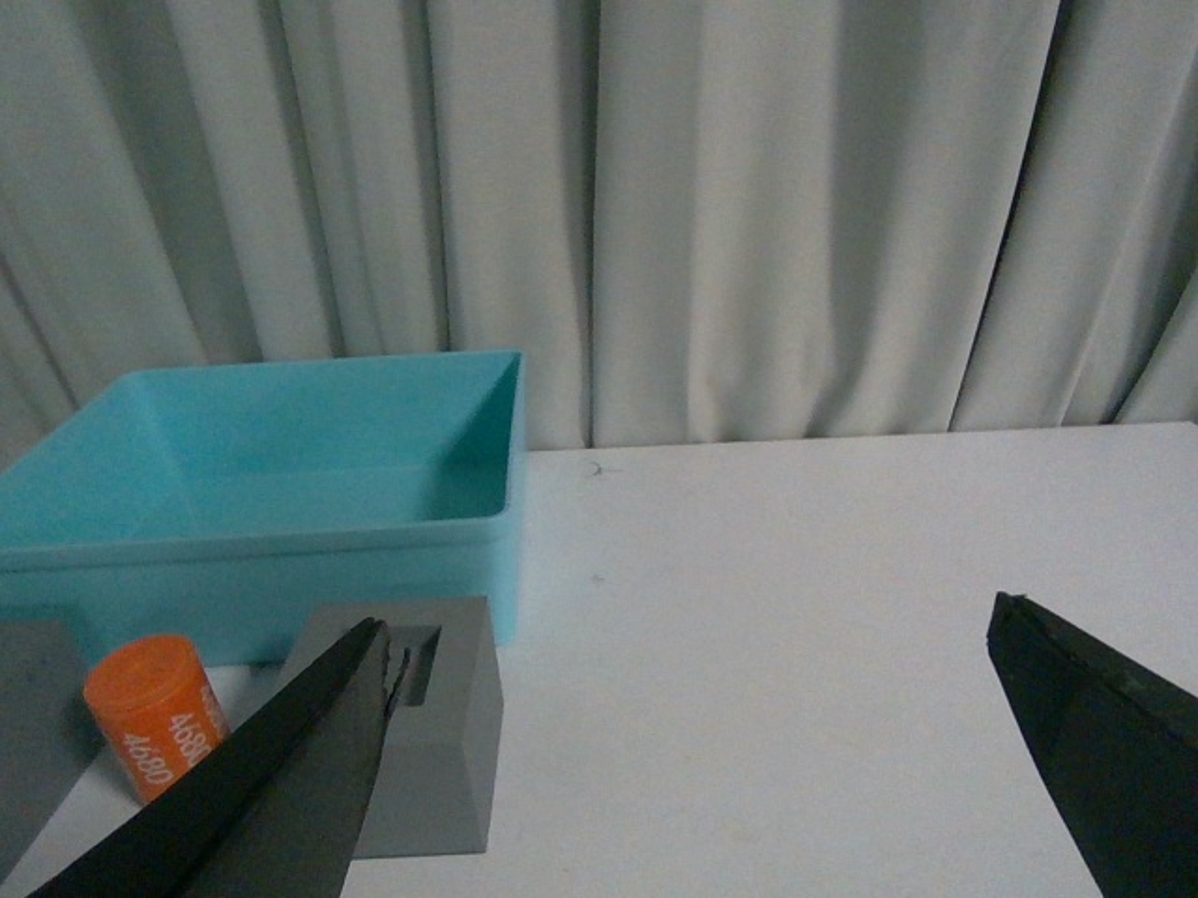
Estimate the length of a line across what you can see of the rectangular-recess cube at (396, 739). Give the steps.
Real size: about 11.7 cm
Opposite edges: (388, 603), (403, 855)
Size in the image = sqrt((403 - 388)^2 + (855 - 603)^2) = 252 px
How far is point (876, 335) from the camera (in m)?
0.606
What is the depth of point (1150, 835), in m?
0.076
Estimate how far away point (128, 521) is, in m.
0.565
